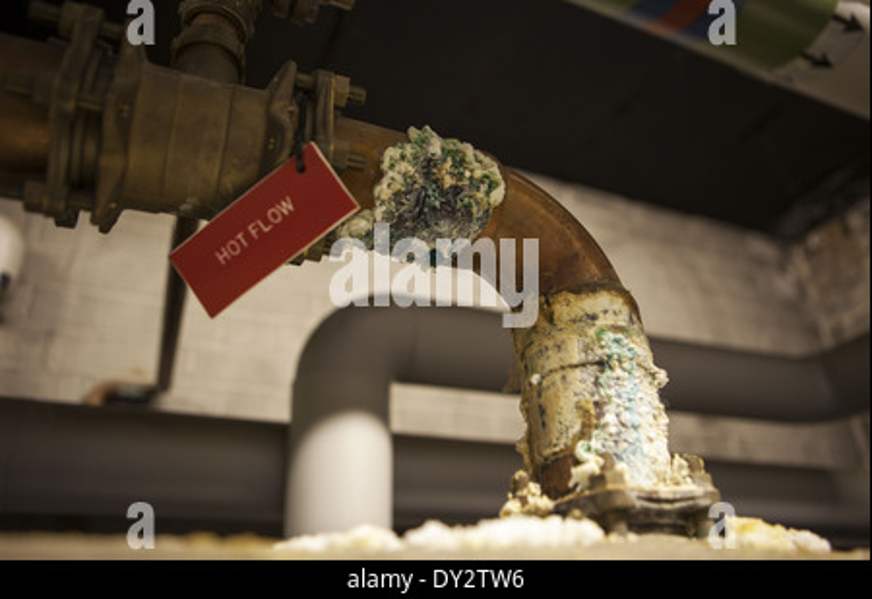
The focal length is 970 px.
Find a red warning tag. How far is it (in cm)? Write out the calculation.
Pixel: (262, 229)
Edge pixels: (190, 285), (336, 175)
Apparent span = √((336 − 190)² + (285 − 175)²) = 183 px
Physical span ≈ 9.3 cm
Distance from the camera = focal length × physical span ÷ apparent span = 970 × 9.3 ÷ 183 = 49.3 cm
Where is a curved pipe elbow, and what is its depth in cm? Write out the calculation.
Pixel: (506, 220)
Edge pixels: (336, 130), (634, 305)
Apparent span = √((634 − 336)² + (305 − 130)²) = 346 px
Physical span ≈ 20.7 cm
Distance from the camera = focal length × physical span ÷ apparent span = 970 × 20.7 ÷ 346 = 58.0 cm
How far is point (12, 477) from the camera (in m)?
0.760
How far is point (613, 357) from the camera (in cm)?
54.0
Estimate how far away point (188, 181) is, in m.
0.509
